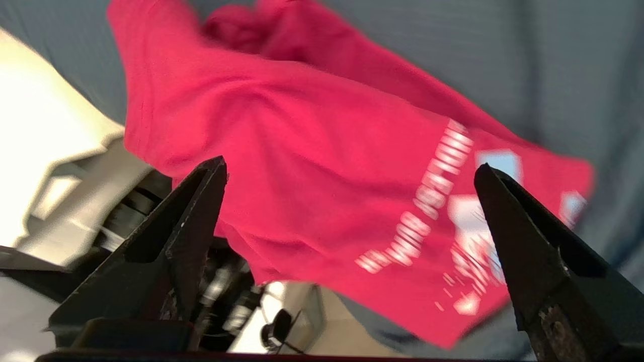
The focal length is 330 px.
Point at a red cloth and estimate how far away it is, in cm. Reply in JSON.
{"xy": [264, 87], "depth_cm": 17.8}
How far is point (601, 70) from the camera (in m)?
0.21
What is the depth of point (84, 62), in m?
0.21
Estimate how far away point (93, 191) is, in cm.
59.8
